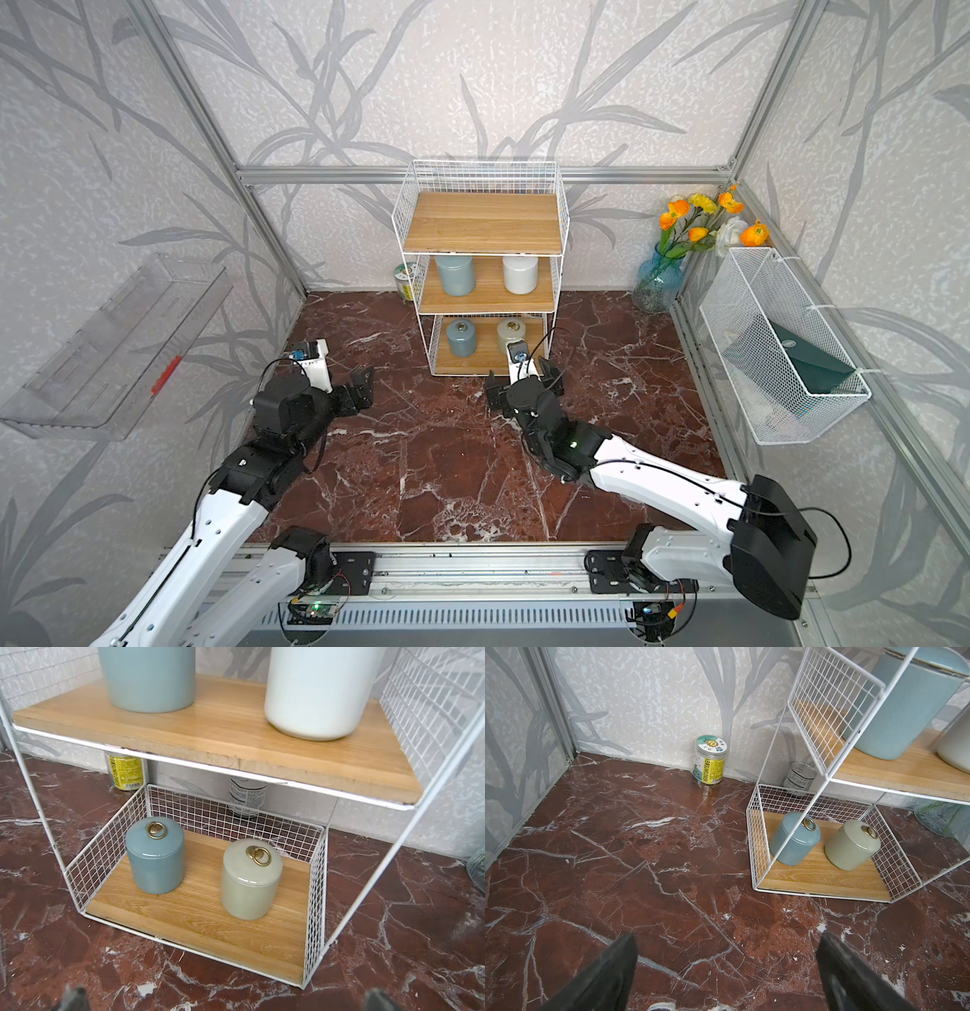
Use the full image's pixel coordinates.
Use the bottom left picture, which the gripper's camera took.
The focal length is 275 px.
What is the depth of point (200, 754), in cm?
18.8
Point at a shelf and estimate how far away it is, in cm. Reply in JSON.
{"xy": [223, 723], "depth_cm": 22.3}
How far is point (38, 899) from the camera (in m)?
0.386
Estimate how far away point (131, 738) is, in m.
0.195
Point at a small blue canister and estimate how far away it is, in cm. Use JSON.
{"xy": [154, 858], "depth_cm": 34.3}
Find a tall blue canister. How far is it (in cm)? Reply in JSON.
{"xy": [148, 652], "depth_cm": 20.8}
